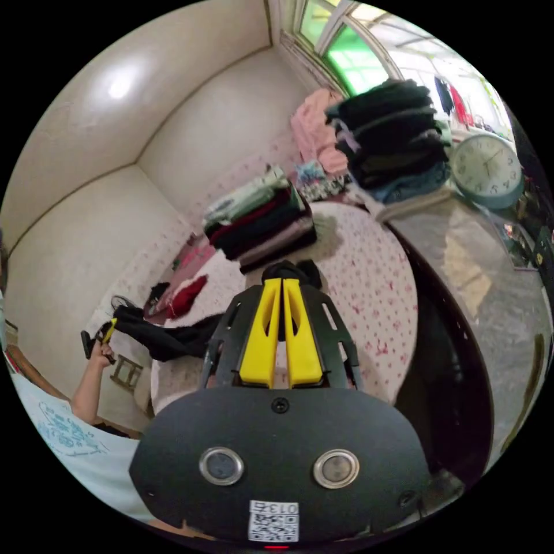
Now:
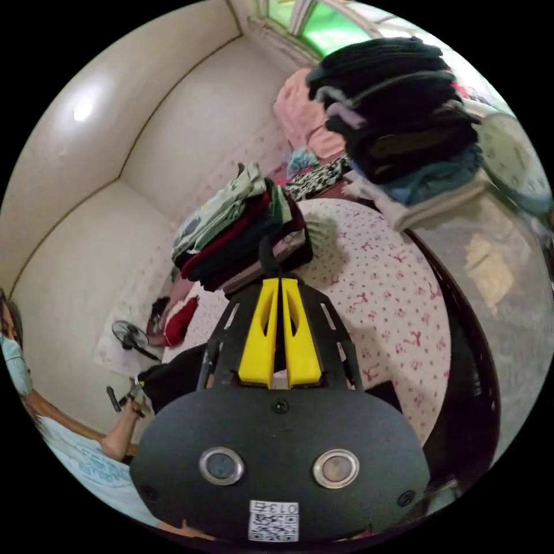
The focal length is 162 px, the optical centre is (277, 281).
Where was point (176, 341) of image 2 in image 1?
[182, 311]
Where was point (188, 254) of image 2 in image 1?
[220, 225]
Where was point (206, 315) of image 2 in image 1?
[217, 287]
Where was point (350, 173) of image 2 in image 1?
[349, 185]
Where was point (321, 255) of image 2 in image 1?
[323, 240]
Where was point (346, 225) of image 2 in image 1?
[343, 221]
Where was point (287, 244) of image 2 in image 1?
[300, 226]
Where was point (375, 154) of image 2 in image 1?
[365, 169]
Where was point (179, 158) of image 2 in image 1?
[196, 154]
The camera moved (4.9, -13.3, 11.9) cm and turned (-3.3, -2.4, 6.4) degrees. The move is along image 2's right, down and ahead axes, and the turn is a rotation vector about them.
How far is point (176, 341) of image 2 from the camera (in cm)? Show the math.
Match in image 1: (182, 311)
Lens distortion: too large to triangulate
Depth ≈ 69.5 cm
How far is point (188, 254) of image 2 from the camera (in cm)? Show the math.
Match in image 1: (220, 225)
Lens distortion: too large to triangulate
Depth ≈ 42.0 cm
